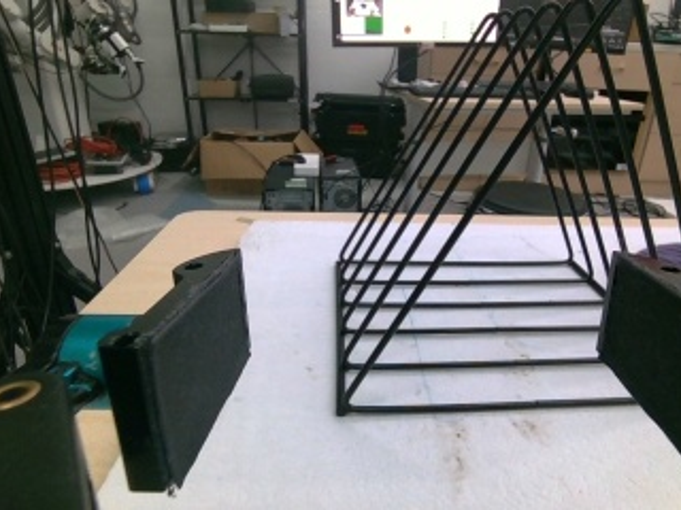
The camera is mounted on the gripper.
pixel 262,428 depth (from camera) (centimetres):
21.5
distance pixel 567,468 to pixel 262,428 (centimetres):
13.5
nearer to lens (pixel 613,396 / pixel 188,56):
pixel 613,396
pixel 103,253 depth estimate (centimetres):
196.5
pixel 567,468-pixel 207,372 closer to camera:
pixel 207,372
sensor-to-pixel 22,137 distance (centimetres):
104.4
